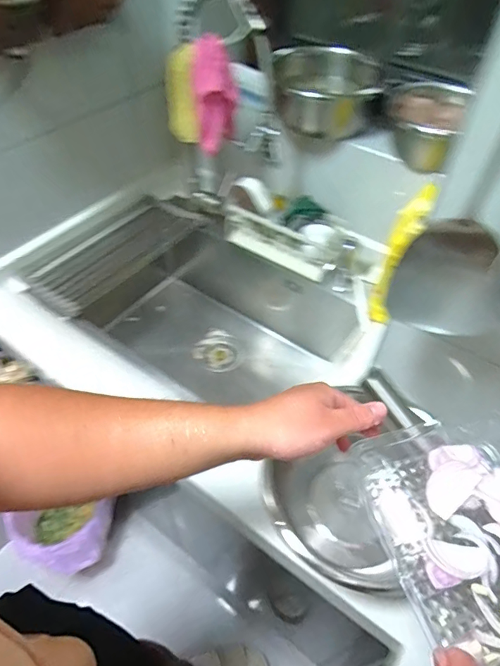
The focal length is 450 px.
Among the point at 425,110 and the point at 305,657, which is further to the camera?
the point at 305,657

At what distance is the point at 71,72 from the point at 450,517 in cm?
81.5

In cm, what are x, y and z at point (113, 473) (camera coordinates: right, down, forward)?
(-10.2, 10.5, 33.4)

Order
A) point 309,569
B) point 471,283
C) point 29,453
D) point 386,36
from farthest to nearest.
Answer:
point 386,36 → point 309,569 → point 471,283 → point 29,453

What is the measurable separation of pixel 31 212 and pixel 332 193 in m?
0.585

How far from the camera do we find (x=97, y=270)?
2.964ft

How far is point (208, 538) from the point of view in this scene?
1283mm

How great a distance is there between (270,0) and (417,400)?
0.798 m

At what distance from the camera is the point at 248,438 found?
342 millimetres

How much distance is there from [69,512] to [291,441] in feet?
3.806

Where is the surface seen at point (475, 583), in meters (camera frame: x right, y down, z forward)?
(0.176, 0.196, 0.350)

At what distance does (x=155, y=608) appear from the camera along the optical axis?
1208 mm

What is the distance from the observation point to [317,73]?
2.803 ft

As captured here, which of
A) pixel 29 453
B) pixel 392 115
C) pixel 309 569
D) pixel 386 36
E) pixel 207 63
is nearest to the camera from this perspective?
pixel 29 453

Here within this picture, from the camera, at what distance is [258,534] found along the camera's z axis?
1.948ft

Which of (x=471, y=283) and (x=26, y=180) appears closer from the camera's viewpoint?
(x=471, y=283)

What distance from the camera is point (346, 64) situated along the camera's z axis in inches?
30.55

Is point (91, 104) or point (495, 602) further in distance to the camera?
point (91, 104)

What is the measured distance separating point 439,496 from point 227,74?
2.121 ft

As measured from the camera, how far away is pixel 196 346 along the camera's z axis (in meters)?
1.037

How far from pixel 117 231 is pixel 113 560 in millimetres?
912

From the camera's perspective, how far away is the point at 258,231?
92.8 cm

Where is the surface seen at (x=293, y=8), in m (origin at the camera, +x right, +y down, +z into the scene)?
(0.088, -0.661, 0.909)
